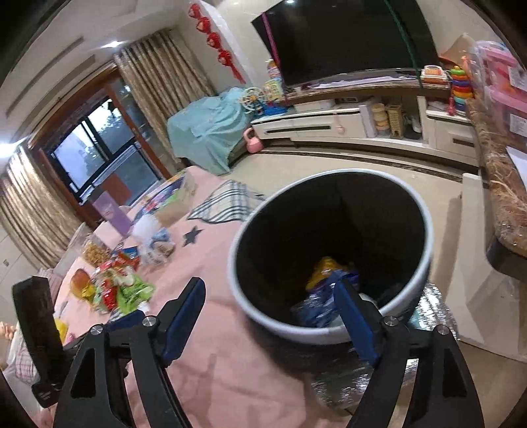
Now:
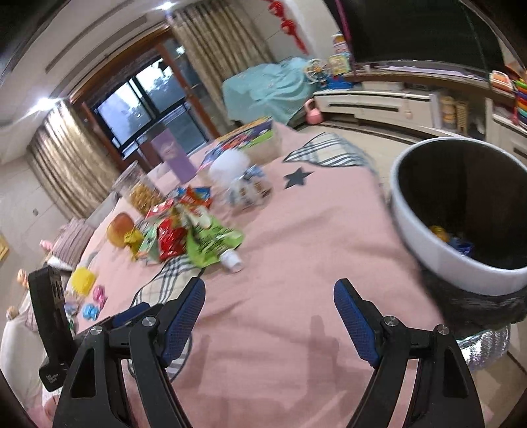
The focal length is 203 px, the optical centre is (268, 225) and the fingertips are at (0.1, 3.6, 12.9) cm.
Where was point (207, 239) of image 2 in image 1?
[129, 295]
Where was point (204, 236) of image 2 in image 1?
[126, 292]
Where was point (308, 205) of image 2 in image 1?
[192, 262]
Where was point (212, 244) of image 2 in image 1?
[133, 298]
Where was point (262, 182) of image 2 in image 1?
[164, 245]
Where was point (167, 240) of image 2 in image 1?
[107, 296]
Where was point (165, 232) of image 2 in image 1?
[105, 290]
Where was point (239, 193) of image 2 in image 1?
[148, 256]
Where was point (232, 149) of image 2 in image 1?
[149, 212]
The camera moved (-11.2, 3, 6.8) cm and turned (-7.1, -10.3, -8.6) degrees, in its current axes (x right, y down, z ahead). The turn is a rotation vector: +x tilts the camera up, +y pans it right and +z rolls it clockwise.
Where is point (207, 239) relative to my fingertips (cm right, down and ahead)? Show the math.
Match in image 1: (129, 295)
Lens distortion: too large to triangulate
Depth by eye ≈ 23.9 cm
Right of the camera ≈ -7.4 cm
Down from the camera ≈ 1.7 cm
From the fingertips = (right, down, depth) − fingertips = (-7.4, 1.7, 23.9) − (0.1, 3.6, 12.9) = (-7.5, -1.9, 11.0) cm
Would closing now pinch that exact spot? no
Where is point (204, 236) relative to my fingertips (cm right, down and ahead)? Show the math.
Match in image 1: (126, 292)
Lens distortion: too large to triangulate
Depth by eye ≈ 24.1 cm
Right of the camera ≈ -7.8 cm
Down from the camera ≈ 1.3 cm
From the fingertips = (right, down, depth) − fingertips = (-7.8, 1.3, 24.1) − (0.1, 3.6, 12.9) = (-7.9, -2.3, 11.2) cm
Would closing now pinch that exact spot? no
